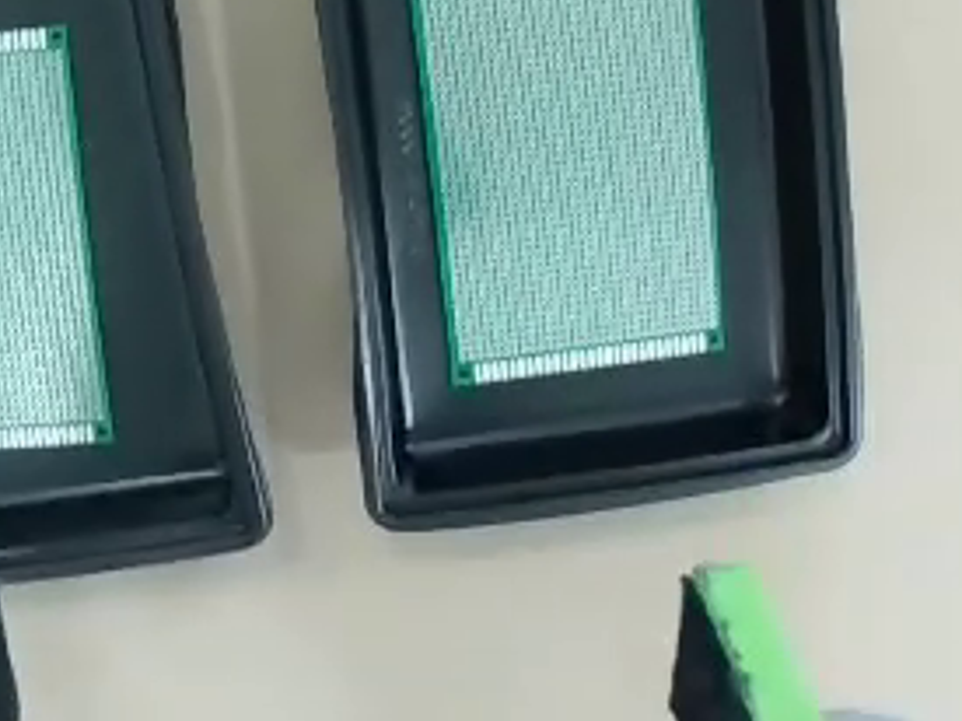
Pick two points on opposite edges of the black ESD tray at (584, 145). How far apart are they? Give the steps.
Real span ~ 13.4 cm
Opposite edges: (341, 172), (842, 118)
Span in pixels = sqrt((842 - 341)**2 + (172 - 118)**2) = 504 px
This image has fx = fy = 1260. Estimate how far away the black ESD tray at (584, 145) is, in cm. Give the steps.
Distance = focal length * real span / span in pixels = 1260 * 13.4 / 504 = 33.5 cm
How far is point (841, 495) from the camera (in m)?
0.36
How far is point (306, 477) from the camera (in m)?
0.36
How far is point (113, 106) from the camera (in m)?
0.34
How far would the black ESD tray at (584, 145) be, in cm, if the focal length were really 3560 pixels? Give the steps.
Distance = focal length * real span / span in pixels = 3560 * 13.4 / 504 = 94.7 cm
